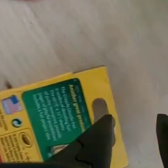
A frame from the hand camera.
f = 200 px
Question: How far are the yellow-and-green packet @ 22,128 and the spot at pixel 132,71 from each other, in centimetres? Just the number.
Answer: 7.9

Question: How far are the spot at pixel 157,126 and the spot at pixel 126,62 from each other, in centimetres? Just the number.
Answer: 5.3

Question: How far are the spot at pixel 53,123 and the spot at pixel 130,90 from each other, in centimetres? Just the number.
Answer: 5.6

